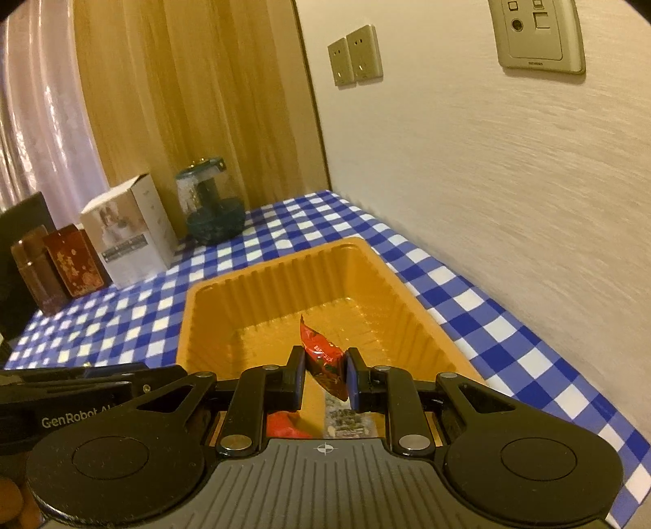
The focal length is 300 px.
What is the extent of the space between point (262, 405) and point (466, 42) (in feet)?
1.07

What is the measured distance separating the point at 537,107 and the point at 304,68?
1.869 feet

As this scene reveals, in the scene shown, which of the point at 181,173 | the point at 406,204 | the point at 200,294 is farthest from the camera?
the point at 181,173

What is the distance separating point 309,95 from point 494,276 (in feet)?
1.86

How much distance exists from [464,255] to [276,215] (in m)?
0.42

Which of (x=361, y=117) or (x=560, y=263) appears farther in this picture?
(x=361, y=117)

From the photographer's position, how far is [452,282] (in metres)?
0.35

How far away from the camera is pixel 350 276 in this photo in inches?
14.18

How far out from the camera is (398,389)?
0.267 feet

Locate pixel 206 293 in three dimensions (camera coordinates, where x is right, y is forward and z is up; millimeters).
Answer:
(-136, 336, -14)

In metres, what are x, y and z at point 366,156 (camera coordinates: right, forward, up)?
(0.075, 0.507, 0.222)

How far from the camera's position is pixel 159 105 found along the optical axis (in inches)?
19.81

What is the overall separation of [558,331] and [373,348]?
19.1 cm

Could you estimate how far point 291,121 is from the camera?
628 millimetres

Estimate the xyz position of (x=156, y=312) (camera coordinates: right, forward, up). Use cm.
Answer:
(-26.8, 43.2, -5.0)

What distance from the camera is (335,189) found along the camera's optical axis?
2.370 ft

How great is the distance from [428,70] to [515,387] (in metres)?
0.34

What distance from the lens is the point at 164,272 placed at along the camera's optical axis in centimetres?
54.2

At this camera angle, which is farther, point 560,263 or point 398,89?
point 398,89

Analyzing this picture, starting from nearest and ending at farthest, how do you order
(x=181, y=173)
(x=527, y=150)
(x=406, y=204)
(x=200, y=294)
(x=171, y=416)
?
(x=171, y=416)
(x=527, y=150)
(x=200, y=294)
(x=406, y=204)
(x=181, y=173)

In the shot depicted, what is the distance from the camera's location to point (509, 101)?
196 mm

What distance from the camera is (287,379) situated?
0.10m

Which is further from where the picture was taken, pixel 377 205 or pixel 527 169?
pixel 377 205
